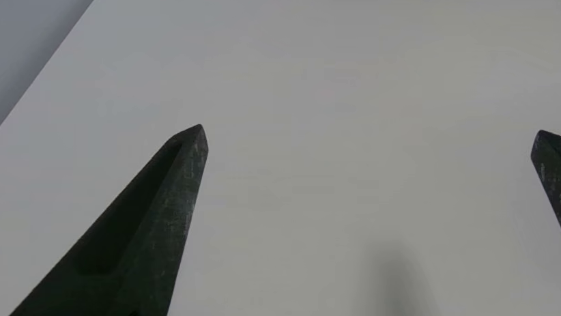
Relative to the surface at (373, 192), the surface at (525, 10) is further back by 3.5 inches.
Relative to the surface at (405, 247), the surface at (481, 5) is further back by 5.1 inches.
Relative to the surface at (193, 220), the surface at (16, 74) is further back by 5.0 inches.
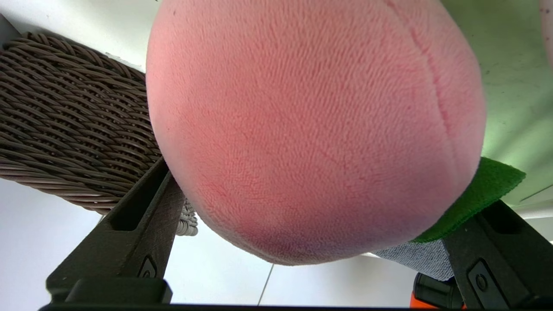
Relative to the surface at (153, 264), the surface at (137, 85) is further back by 5.2 inches.
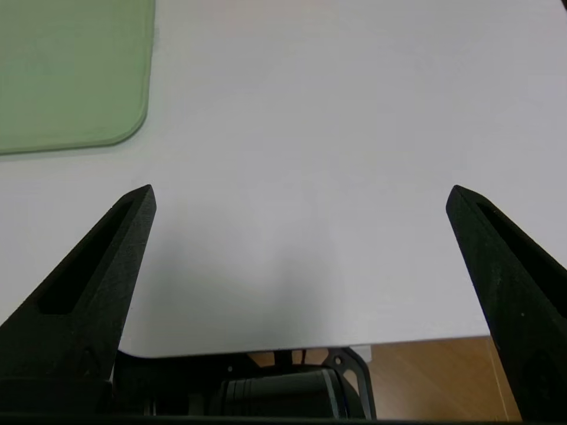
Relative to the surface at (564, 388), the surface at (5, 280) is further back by 7.8 inches.
